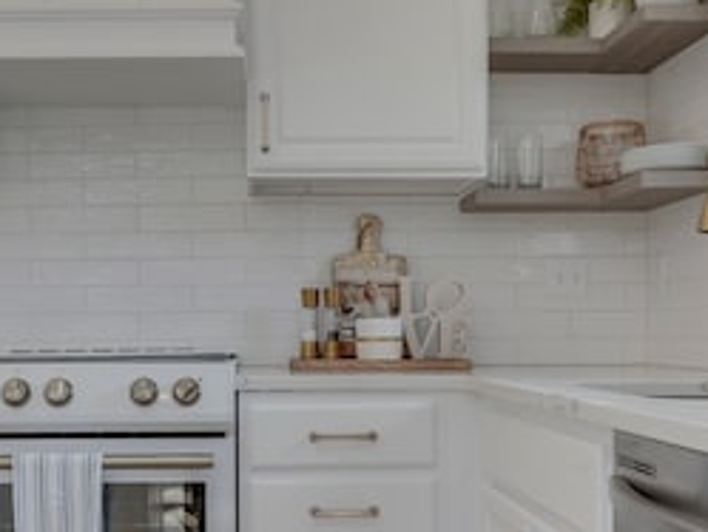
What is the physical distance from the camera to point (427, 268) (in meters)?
3.08

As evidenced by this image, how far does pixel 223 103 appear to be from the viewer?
300 centimetres

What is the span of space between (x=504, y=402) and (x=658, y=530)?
838 mm

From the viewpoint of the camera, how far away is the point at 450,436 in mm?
2426

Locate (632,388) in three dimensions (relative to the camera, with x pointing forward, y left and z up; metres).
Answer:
(2.08, -0.53, -0.24)

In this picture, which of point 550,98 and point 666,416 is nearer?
point 666,416

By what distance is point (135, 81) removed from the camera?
2725mm

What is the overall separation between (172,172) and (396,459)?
112 cm

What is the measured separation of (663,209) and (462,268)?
1.83ft

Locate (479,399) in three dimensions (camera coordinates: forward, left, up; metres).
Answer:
(2.42, -0.28, -0.30)

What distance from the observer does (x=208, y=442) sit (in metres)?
2.33

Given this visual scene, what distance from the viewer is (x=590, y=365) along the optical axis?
3048mm

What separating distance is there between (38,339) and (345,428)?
104 centimetres

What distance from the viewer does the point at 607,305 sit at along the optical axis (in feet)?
10.2

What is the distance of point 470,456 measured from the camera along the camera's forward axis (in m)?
2.43

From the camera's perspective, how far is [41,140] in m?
2.99

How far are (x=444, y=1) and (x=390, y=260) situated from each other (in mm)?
701

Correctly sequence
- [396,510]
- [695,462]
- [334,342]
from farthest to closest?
[334,342] > [396,510] > [695,462]

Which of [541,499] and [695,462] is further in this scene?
[541,499]

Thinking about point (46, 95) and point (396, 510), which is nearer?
point (396, 510)

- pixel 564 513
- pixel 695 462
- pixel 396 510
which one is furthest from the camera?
pixel 396 510

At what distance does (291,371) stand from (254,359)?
1.14 feet

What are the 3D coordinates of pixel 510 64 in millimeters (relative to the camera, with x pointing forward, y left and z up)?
(2951, -410, 534)
